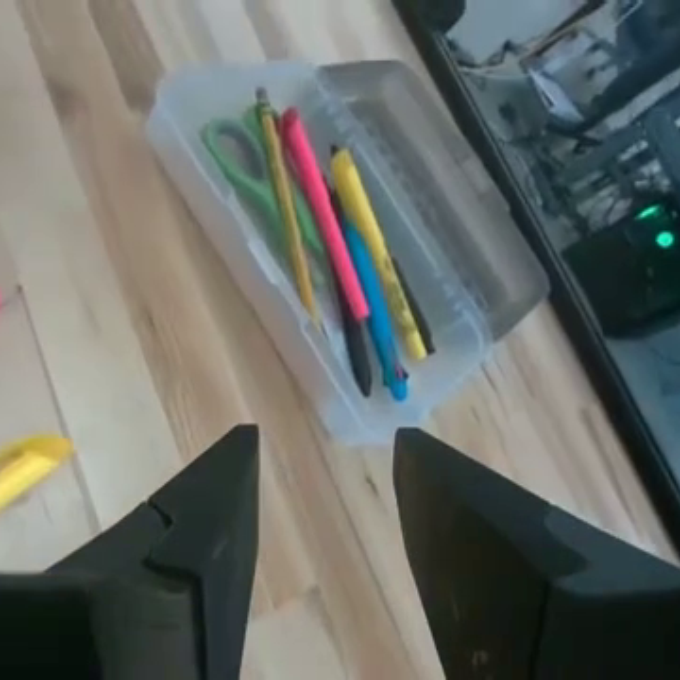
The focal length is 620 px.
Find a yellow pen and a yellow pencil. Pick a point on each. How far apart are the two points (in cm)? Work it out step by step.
Yellow pen: pixel (352, 195), depth ≈ 37.1 cm
Yellow pencil: pixel (280, 180), depth ≈ 34.8 cm
Difference in the image plane ≈ 4.4 cm
Depth difference = 37.1 - 34.8 = 2.3 cm
Total distance = √(difference in the image plane² + depth difference²) = √(4.4² + 2.3²) = 5.0 cm
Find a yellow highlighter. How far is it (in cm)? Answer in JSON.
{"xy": [25, 463], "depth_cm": 21.6}
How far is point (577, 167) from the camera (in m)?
3.01
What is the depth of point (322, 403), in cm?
31.0
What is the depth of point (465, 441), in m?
0.39
